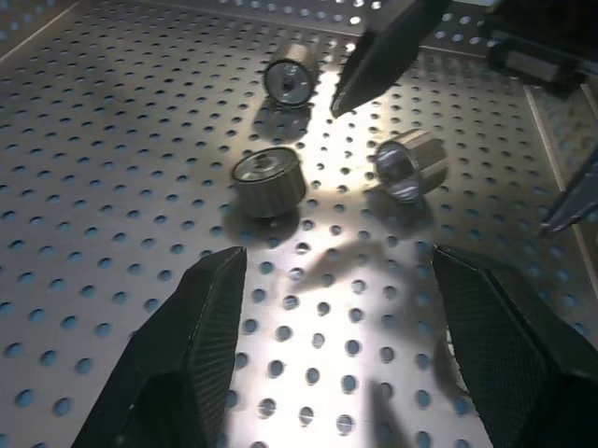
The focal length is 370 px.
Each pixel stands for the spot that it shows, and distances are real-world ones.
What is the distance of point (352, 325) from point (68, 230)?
145mm

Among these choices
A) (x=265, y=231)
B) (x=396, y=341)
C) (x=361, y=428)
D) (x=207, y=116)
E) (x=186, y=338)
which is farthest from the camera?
(x=207, y=116)

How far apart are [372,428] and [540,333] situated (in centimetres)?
9.3

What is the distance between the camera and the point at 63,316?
15.3 cm

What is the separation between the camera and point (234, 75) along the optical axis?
0.887 ft

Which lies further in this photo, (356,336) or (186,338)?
(356,336)

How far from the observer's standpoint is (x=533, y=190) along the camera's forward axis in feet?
0.71

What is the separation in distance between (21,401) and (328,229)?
0.15 meters

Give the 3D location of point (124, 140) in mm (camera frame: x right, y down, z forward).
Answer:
(-106, -52, 220)

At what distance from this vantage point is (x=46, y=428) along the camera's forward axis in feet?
0.42

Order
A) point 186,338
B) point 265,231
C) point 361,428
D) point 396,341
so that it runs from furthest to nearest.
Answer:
1. point 265,231
2. point 396,341
3. point 361,428
4. point 186,338

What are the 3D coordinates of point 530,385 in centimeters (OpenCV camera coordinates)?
(3.9, 2.7, 6.2)

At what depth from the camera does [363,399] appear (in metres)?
0.14

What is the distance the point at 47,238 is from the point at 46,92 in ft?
0.42

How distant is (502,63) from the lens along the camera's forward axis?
15.2cm

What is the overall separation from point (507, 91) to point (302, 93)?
168 mm

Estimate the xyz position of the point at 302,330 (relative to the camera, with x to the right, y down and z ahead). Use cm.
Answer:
(0.1, 4.5, 15.6)

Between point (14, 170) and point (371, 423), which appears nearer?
point (371, 423)

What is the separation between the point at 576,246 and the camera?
19.3 centimetres

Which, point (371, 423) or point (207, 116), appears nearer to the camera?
point (371, 423)

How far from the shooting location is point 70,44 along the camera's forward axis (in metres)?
0.28

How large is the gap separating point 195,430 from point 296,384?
0.279 feet

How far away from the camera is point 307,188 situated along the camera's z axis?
0.21 meters
